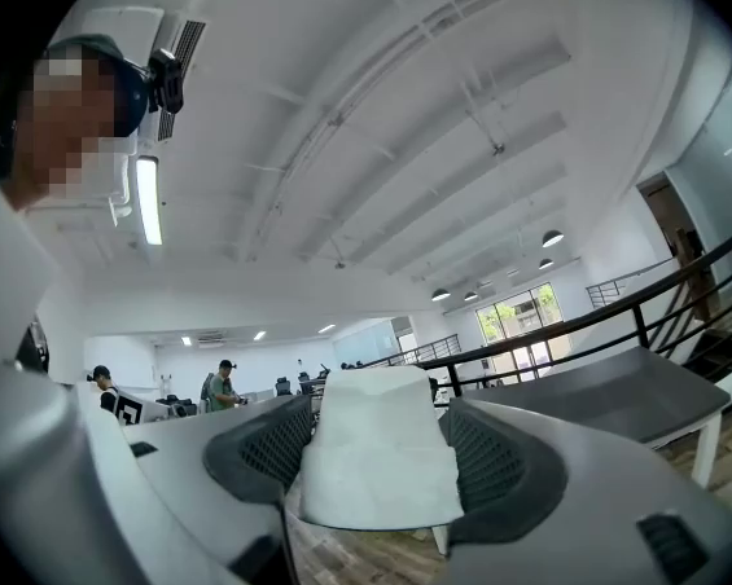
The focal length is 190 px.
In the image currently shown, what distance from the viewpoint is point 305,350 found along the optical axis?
299.50 inches

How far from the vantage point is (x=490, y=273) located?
701.9 centimetres

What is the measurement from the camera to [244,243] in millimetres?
3248

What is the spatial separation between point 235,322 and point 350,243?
3.220 meters

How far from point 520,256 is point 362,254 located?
247.07 inches

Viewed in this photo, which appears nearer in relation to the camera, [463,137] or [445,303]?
[463,137]

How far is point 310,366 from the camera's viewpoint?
24.083 feet

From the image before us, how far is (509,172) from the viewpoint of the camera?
322.7 centimetres

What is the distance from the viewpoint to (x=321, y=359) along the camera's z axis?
753.3cm

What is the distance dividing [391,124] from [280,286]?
364.9 cm

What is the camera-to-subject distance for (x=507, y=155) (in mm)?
2731

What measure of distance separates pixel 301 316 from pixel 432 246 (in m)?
4.141

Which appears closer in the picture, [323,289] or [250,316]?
[250,316]

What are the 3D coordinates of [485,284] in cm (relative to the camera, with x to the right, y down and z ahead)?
(479.3, -39.3, 709.8)

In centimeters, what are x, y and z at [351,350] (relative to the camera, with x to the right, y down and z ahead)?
(-56.5, 221.2, 733.1)

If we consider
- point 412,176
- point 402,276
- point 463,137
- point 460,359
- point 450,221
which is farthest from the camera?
point 402,276

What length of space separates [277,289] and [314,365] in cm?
442.2

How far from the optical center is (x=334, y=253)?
16.544 ft

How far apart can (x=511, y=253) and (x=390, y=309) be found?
5224mm

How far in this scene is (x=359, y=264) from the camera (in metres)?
5.873

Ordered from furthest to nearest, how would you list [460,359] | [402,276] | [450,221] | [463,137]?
1. [402,276]
2. [450,221]
3. [463,137]
4. [460,359]

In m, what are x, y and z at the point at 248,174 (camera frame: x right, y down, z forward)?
(-1.622, -1.628, 2.289)

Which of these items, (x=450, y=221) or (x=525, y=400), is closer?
(x=525, y=400)
